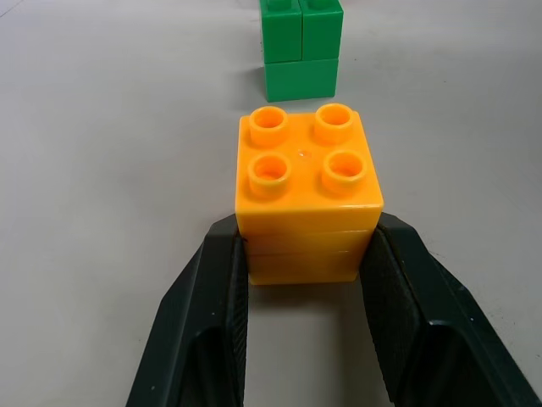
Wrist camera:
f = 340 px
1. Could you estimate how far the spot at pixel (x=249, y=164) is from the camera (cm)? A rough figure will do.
Roughly 8 centimetres.
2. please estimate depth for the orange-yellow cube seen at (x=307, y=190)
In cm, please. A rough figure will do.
Roughly 8 centimetres.
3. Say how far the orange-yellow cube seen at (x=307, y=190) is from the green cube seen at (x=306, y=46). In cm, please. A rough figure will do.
Roughly 9 centimetres.
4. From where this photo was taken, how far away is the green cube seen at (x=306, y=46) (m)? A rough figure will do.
Roughly 0.14 metres.
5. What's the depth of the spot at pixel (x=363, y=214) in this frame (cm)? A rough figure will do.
Roughly 7 centimetres.
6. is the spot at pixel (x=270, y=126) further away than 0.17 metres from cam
Nope.
